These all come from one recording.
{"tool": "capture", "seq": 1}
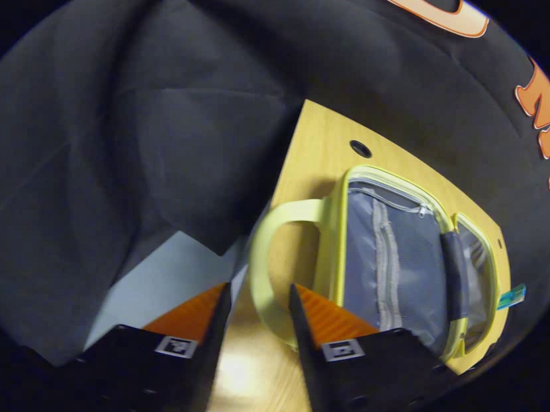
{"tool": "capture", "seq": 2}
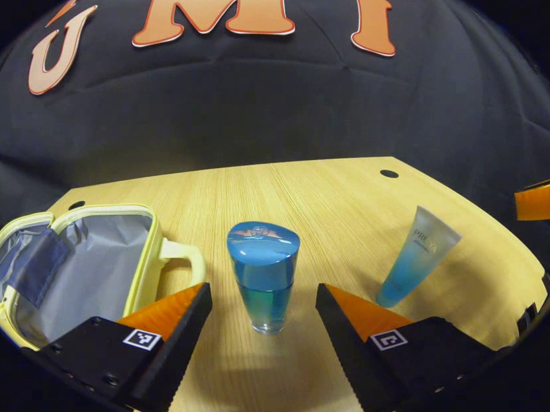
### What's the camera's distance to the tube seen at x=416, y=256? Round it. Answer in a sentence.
That's 15 cm.

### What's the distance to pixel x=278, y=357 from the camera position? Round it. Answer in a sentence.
It's 16 cm away.

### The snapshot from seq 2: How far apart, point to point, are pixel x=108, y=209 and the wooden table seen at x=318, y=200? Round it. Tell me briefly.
Somewhere around 37 cm.

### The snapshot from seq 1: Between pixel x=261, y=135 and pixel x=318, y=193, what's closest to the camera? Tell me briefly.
Pixel x=318, y=193, I think.

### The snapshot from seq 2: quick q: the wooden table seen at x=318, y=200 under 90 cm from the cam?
yes

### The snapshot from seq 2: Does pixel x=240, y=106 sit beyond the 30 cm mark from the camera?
yes

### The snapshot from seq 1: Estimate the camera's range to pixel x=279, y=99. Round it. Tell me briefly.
Estimated at 46 cm.

